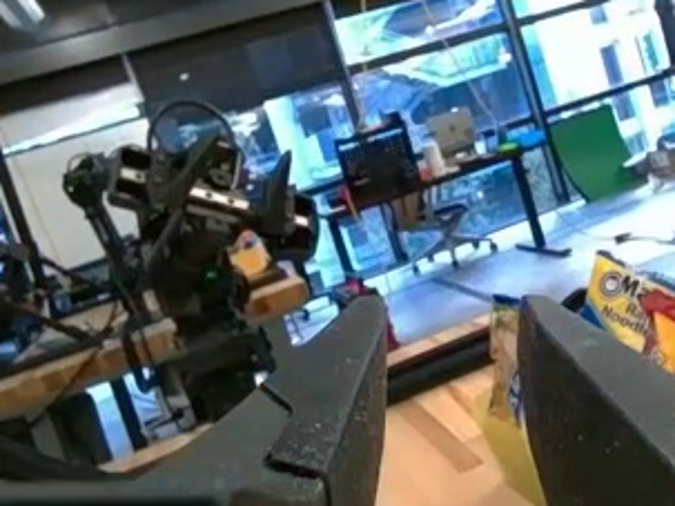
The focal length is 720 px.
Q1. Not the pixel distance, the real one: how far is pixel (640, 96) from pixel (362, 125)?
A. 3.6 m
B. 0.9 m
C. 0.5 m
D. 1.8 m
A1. D.

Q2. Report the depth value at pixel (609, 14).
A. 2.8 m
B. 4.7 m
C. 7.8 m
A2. B.

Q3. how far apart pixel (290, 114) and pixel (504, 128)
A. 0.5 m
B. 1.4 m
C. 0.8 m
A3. B.

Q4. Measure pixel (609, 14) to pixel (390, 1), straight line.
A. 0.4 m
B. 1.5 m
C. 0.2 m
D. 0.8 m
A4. B.

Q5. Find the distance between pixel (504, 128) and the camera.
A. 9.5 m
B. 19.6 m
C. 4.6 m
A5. C.

